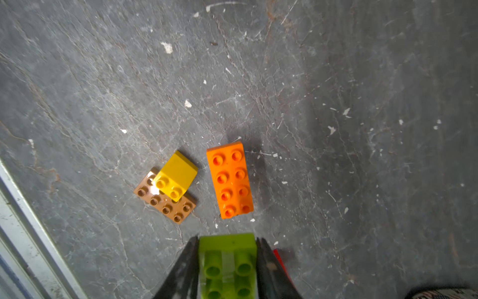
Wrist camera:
1. If the camera's view of one object were obstructed by the other after lining them up, which would be getting obstructed, the orange oblong brick at (x=230, y=179) or the lime brick at (x=227, y=258)?
a: the lime brick
b: the orange oblong brick
b: the orange oblong brick
2. Moving straight from the camera at a steady speed, which of the lime brick at (x=227, y=258) or the orange oblong brick at (x=230, y=179) would be reached sooner?
a: the lime brick
b: the orange oblong brick
a: the lime brick
3. Plotting raw top-origin pixel (x, y) centers on a standard y-up chart, which point sits nearer the chart's bottom, the lime brick at (x=227, y=258) or the orange oblong brick at (x=230, y=179)?
a: the orange oblong brick
b: the lime brick
a: the orange oblong brick
